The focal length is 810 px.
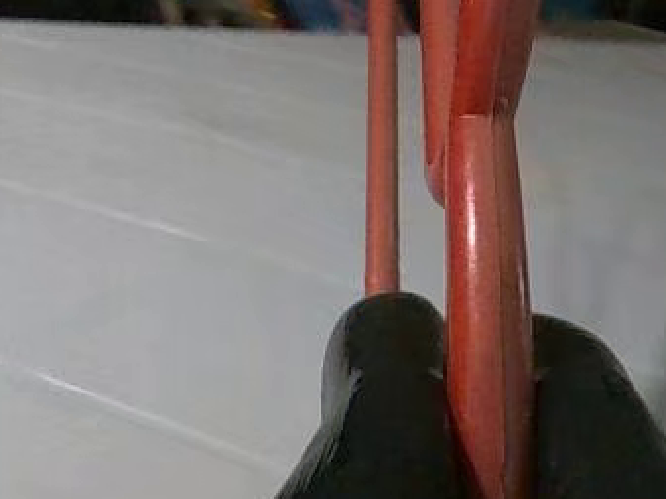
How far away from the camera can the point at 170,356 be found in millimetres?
307

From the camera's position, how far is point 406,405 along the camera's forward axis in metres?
0.067

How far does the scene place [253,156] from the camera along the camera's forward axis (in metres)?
0.501

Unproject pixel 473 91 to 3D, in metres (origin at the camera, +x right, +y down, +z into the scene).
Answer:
(0.015, -0.016, 0.083)

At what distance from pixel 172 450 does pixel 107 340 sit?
0.232 feet

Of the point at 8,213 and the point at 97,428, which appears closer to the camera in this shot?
the point at 97,428

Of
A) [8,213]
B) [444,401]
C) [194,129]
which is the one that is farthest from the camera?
[194,129]

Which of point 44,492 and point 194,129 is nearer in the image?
point 44,492

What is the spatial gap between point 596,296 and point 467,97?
0.989 feet

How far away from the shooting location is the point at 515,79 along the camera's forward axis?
0.274ft

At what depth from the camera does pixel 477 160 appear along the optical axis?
3.15 inches

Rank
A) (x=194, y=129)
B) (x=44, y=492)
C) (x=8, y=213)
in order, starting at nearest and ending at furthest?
(x=44, y=492) < (x=8, y=213) < (x=194, y=129)

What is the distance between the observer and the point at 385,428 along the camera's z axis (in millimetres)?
65

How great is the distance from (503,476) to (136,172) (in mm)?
429

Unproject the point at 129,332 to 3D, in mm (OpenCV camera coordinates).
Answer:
(-79, 33, 320)

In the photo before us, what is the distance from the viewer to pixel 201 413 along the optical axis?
0.913ft

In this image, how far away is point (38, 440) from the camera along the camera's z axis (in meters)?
0.264

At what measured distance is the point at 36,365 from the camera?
11.80 inches

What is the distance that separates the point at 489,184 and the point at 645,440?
2.9 centimetres

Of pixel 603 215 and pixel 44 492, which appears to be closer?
pixel 44 492

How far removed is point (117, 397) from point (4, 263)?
11.7cm

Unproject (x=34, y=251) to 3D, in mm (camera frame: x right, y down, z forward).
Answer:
(-135, 2, 379)
